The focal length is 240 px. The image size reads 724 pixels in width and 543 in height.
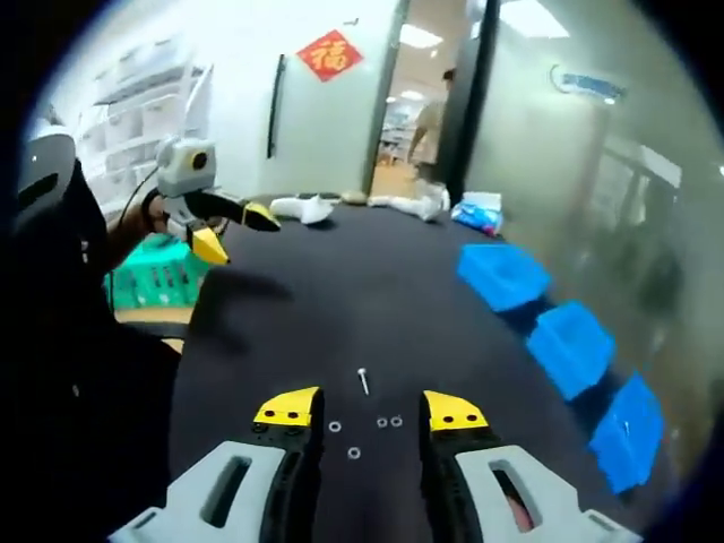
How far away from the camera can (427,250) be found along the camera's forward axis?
1.481 ft

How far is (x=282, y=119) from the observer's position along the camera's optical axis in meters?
1.261

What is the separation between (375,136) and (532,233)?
1.337 meters

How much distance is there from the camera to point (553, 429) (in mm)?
170

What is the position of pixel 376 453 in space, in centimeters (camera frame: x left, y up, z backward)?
(-0.2, -13.6, -15.3)

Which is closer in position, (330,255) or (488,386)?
(488,386)

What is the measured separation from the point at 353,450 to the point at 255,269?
0.874 feet

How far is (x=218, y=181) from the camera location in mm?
1394

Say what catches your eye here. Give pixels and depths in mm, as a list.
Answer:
- screw (363,380): 206 mm
- dark table (339,316): 273 mm

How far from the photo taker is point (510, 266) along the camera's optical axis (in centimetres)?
42.7

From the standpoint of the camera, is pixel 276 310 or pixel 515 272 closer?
pixel 276 310

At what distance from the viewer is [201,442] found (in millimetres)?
120

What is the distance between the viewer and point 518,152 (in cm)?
52.4

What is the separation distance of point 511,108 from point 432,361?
0.746 meters

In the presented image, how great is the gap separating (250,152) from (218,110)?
43.2 cm

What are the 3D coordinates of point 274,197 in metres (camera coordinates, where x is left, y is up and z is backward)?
(0.259, 0.215, -0.567)

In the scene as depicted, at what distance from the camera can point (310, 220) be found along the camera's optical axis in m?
0.447
